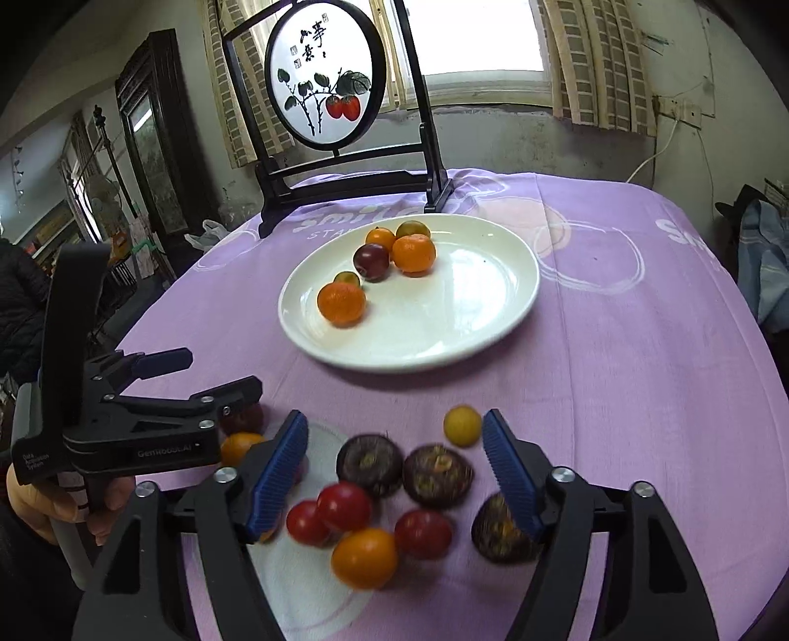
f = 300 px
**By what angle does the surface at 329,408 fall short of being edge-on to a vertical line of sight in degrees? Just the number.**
90

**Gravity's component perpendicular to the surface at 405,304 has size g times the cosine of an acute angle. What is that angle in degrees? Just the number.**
2

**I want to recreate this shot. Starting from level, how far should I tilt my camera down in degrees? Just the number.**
42

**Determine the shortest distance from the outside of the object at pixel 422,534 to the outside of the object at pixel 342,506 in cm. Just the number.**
1.5

